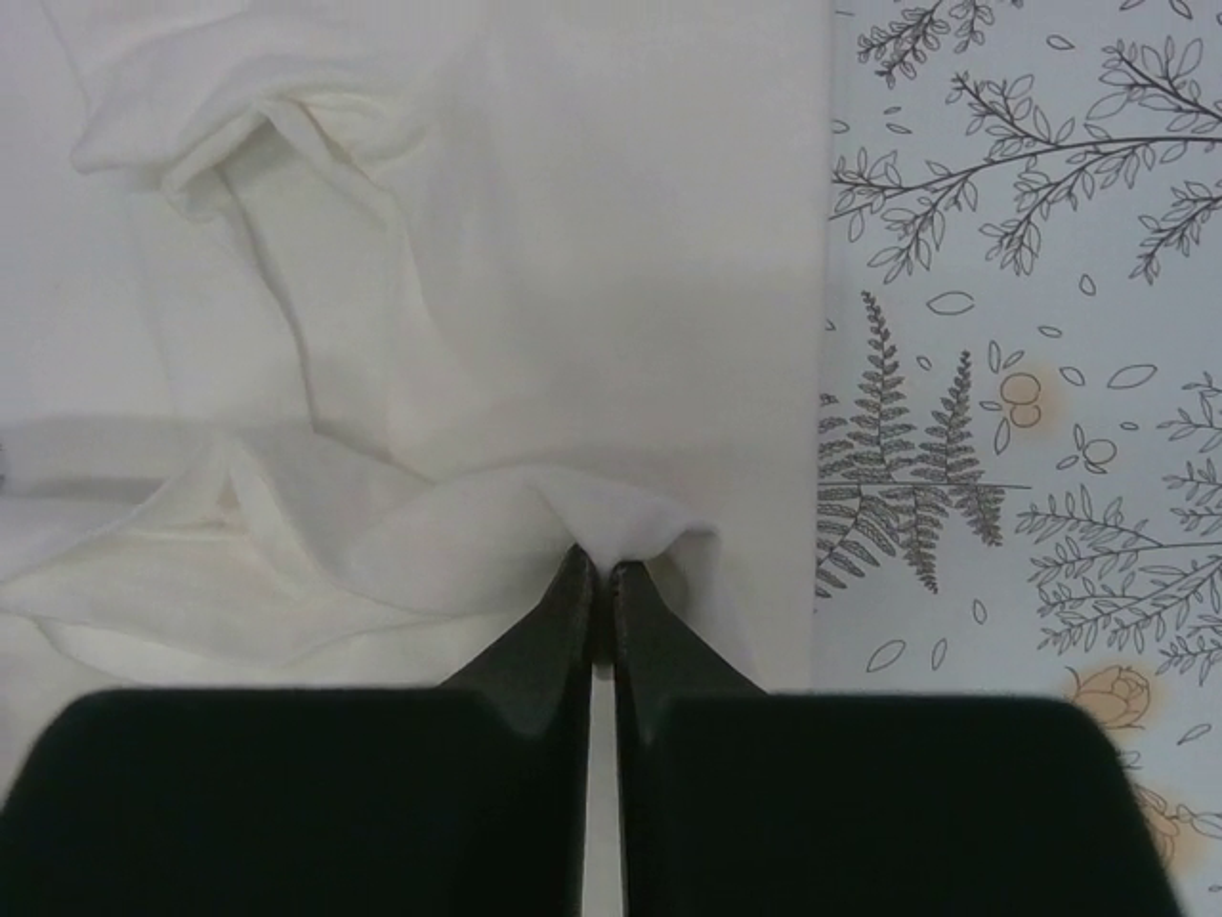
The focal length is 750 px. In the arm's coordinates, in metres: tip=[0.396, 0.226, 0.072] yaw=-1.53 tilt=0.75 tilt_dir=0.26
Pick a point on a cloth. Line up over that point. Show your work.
Cloth: pixel (482, 258)
Where the gripper would land: (644, 514)
Gap right in the picture ≈ -0.040 m
Gap up in the picture ≈ 0.065 m
Picture right, in the arm's axes = (cos(yaw), sin(yaw)) = (cos(-1.53), sin(-1.53)) = (0.041, -0.999)
Picture up, in the arm's axes = (-sin(yaw), cos(yaw)) = (0.999, 0.041)
Move = gap right * picture right + gap up * picture up = -0.040 * (0.041, -0.999) + 0.065 * (0.999, 0.041) = (0.063, 0.043) m
Target = tip + move = (0.396, 0.226) + (0.063, 0.043) = (0.459, 0.269) m
Length of the move = sqrt(0.063^2 + 0.043^2) = 0.076 m
Lined up already (within 0.02 m)? 0.076 >= 0.02, so no
